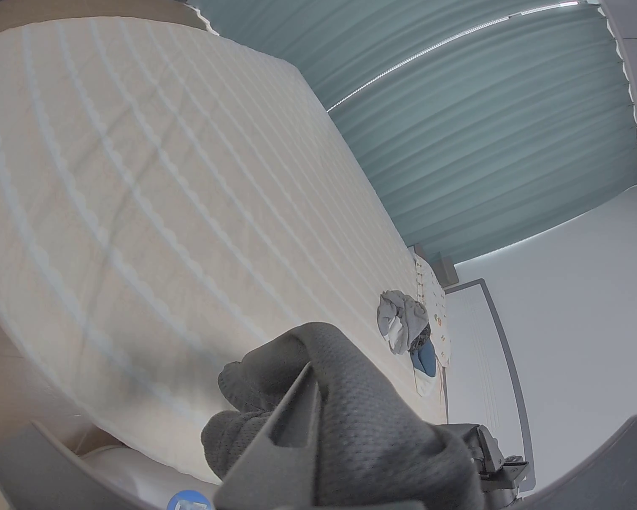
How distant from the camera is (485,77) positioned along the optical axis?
3.022 ft

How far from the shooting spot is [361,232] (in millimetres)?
856

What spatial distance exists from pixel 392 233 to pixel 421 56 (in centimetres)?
119.2

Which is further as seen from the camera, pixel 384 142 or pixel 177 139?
pixel 384 142

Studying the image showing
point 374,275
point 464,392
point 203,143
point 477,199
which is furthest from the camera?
point 477,199

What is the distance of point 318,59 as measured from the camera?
1.173 m

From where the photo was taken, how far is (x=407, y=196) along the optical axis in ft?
5.277

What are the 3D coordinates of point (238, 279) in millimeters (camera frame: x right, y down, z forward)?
(-129, 40, 343)

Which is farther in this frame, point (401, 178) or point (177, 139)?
point (401, 178)

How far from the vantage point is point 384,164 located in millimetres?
1513

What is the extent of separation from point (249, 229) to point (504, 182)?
1845 mm

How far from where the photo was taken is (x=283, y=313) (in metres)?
0.396

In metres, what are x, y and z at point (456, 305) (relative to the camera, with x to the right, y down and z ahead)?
(1.046, 0.396, 1.462)

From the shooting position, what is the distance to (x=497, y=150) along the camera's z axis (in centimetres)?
116.8

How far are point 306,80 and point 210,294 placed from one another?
1.619 meters

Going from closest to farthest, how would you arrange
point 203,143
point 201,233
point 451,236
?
point 201,233
point 203,143
point 451,236

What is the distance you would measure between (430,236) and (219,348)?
1.875 metres

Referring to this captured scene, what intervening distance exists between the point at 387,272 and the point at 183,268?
83.0cm

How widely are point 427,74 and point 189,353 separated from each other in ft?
5.720

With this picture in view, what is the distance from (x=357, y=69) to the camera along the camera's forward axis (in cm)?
115.7

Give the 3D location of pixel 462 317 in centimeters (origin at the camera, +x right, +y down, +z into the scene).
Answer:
(103.5, 46.0, 135.2)

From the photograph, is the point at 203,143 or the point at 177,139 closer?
the point at 177,139

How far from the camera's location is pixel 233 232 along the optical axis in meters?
0.367
